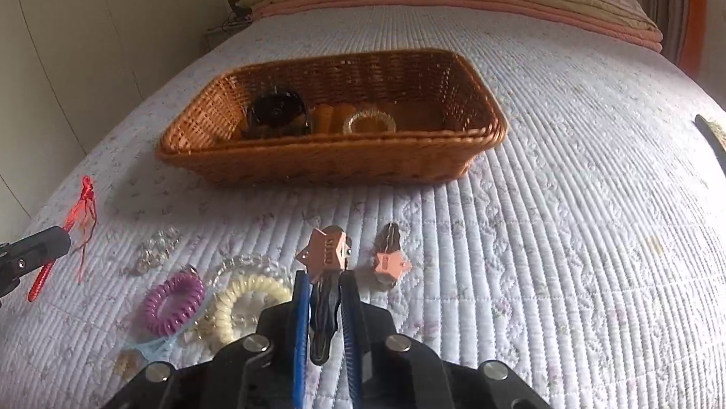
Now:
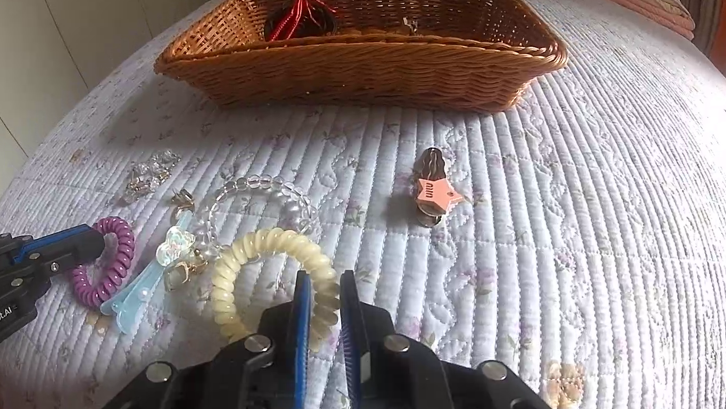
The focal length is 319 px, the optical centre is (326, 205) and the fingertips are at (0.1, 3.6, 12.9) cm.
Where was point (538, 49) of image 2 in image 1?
[479, 130]
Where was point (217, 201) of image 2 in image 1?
[218, 275]
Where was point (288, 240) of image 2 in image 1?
[275, 288]
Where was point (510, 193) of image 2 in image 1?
[456, 255]
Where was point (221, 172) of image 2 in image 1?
[219, 249]
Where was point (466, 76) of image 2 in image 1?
[418, 160]
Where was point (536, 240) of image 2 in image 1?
[476, 293]
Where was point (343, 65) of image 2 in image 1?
[314, 159]
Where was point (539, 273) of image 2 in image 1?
[477, 321]
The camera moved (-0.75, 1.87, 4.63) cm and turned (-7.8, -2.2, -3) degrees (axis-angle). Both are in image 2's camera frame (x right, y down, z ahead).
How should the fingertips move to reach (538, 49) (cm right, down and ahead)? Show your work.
Match in image 1: (479, 130)
Lens distortion: too large to triangulate
Estimated depth ≈ 13.5 cm
Right of the camera ≈ 12.0 cm
Down from the camera ≈ -8.8 cm
Offset = (right, down, depth) - fingertips = (12.0, -8.8, 13.5) - (0.1, 3.6, 12.9) = (11.9, -12.4, 0.6) cm
Between the fingers? no
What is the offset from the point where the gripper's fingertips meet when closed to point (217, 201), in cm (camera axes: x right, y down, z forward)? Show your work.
Match in image 1: (218, 275)
Lens distortion: too large to triangulate
Estimated depth ≈ 18.3 cm
Right of the camera ≈ -6.6 cm
Down from the camera ≈ -0.2 cm
Offset = (right, down, depth) - fingertips = (-6.6, -0.2, 18.3) - (0.1, 3.6, 12.9) = (-6.7, -3.8, 5.4) cm
Between the fingers? no
